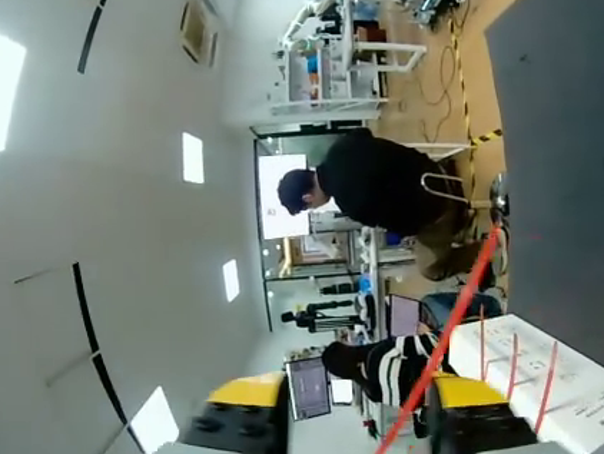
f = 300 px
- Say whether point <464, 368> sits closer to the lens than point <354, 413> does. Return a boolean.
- true
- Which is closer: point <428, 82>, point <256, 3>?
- point <428, 82>
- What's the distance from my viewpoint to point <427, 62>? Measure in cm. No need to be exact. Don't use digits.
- two hundred thirty-six centimetres
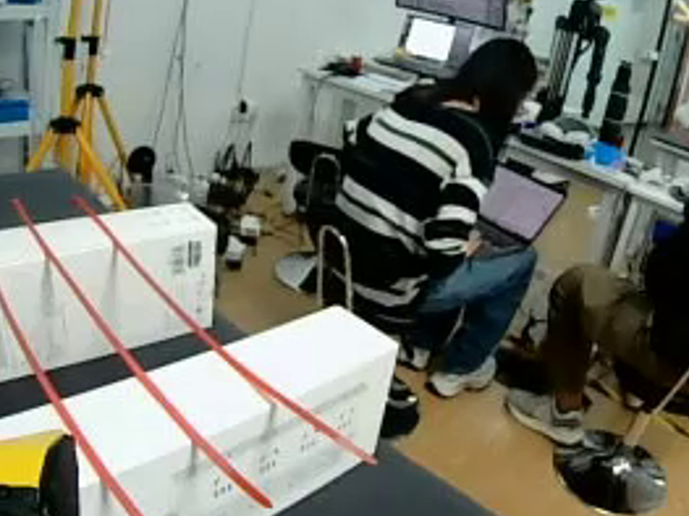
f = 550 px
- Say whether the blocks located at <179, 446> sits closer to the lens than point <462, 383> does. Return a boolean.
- true
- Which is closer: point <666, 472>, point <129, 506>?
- point <129, 506>
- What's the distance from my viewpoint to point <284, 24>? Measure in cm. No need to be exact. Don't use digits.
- three hundred one centimetres
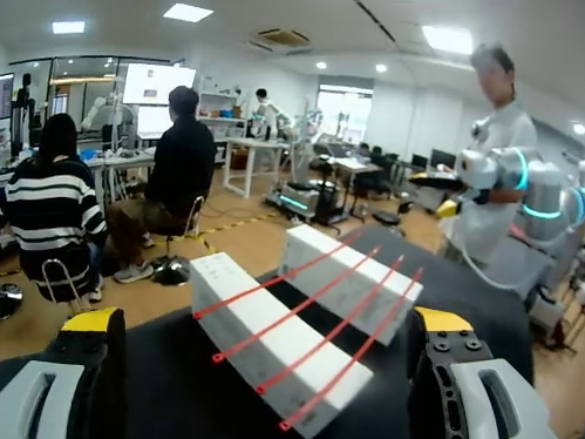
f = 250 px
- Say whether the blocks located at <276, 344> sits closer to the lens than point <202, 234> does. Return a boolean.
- true
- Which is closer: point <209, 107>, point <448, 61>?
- point <448, 61>
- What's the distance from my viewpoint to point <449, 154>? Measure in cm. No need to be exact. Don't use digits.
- three hundred sixty-five centimetres
